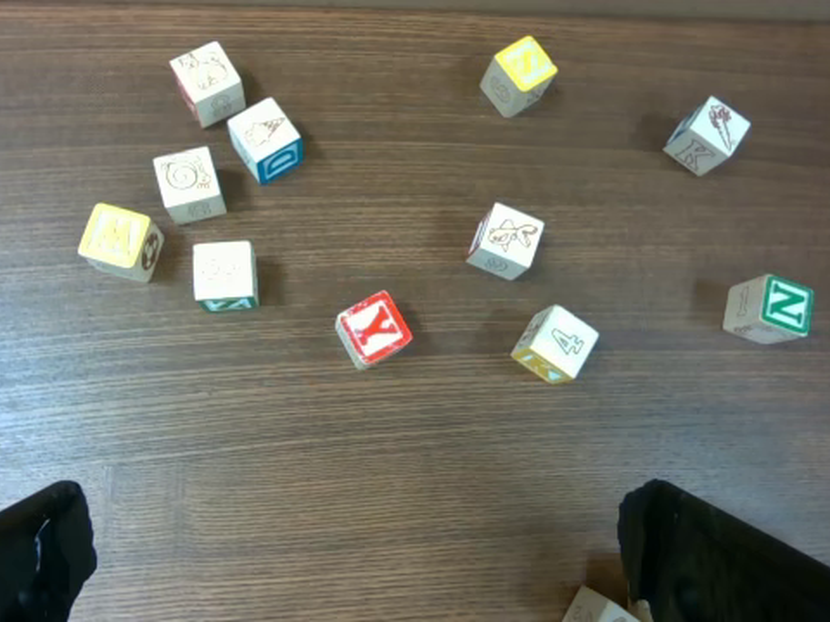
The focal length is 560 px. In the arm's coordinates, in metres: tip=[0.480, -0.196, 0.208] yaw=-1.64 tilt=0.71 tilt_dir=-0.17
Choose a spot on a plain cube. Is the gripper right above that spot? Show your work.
Plain cube: pixel (210, 80)
Spot straight below the gripper: (327, 472)
Error right in the picture: about -0.073 m
Error up in the picture: about 0.212 m
Picture right, in the arm's axes = (cos(yaw), sin(yaw)) = (cos(-1.64), sin(-1.64)) = (-0.069, -0.998)
Picture up, in the arm's axes = (-sin(yaw), cos(yaw)) = (0.998, -0.069)
Move = error right * picture right + error up * picture up = -0.073 * (-0.069, -0.998) + 0.212 * (0.998, -0.069) = (0.217, 0.058) m
New position = tip + move = (0.480, -0.196) + (0.217, 0.058) = (0.697, -0.138) m
Length of the move = sqrt(0.217^2 + 0.058^2) = 0.225 m
Lined up (within 0.02 m)? 0.225 >= 0.02, so no
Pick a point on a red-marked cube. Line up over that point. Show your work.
Red-marked cube: pixel (370, 325)
Spot straight below the gripper: (327, 472)
Error right in the picture: about 0.020 m
Error up in the picture: about 0.075 m
Picture right, in the arm's axes = (cos(yaw), sin(yaw)) = (cos(-1.64), sin(-1.64)) = (-0.069, -0.998)
Picture up, in the arm's axes = (-sin(yaw), cos(yaw)) = (0.998, -0.069)
Move = error right * picture right + error up * picture up = 0.020 * (-0.069, -0.998) + 0.075 * (0.998, -0.069) = (0.073, -0.025) m
New position = tip + move = (0.480, -0.196) + (0.073, -0.025) = (0.553, -0.221) m
Length of the move = sqrt(0.073^2 + (-0.025)^2) = 0.077 m
Lined up before moving (within 0.02 m)? 0.077 >= 0.02, so no
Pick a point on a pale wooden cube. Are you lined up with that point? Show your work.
Pale wooden cube: pixel (708, 135)
Spot straight below the gripper: (327, 472)
Error right in the picture: about 0.224 m
Error up in the picture: about 0.199 m
Picture right, in the arm's axes = (cos(yaw), sin(yaw)) = (cos(-1.64), sin(-1.64)) = (-0.069, -0.998)
Picture up, in the arm's axes = (-sin(yaw), cos(yaw)) = (0.998, -0.069)
Move = error right * picture right + error up * picture up = 0.224 * (-0.069, -0.998) + 0.199 * (0.998, -0.069) = (0.183, -0.237) m
New position = tip + move = (0.480, -0.196) + (0.183, -0.237) = (0.663, -0.433) m
Length of the move = sqrt(0.183^2 + (-0.237)^2) = 0.299 m
Lined up (within 0.02 m)? 0.299 >= 0.02, so no
